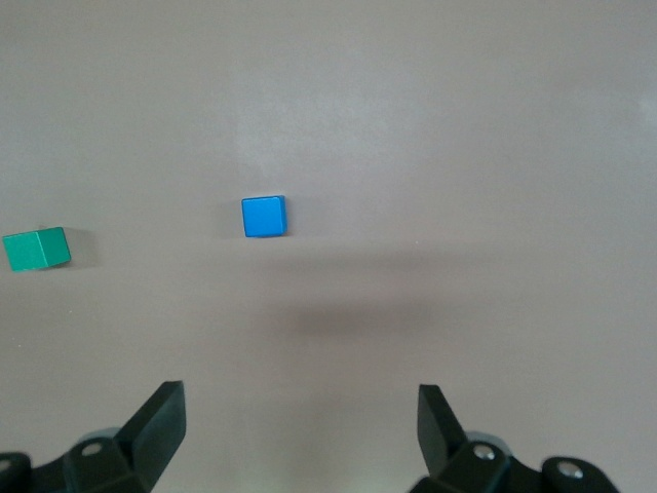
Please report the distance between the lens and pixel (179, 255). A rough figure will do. Pixel (179, 255) appears at a camera distance of 569 millimetres.
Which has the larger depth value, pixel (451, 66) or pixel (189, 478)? Measured from the camera, the farther of pixel (451, 66) and pixel (189, 478) is pixel (189, 478).
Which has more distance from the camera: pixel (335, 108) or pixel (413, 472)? From the camera's viewpoint, the farther of pixel (413, 472) and pixel (335, 108) is pixel (413, 472).
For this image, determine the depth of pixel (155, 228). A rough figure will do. The distance from the camera to pixel (155, 228) is 563 millimetres.
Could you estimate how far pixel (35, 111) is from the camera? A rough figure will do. Relative to the camera, pixel (35, 111) sits at a depth of 538 millimetres.
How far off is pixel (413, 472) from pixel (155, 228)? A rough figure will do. The vector from pixel (155, 228) to pixel (413, 472) has a length of 542 millimetres.
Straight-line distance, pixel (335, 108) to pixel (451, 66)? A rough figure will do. As the crow flies, pixel (335, 108) to pixel (451, 66) is 163 millimetres.
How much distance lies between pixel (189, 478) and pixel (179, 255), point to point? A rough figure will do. The vector from pixel (189, 478) to pixel (179, 255) has a length of 362 millimetres.
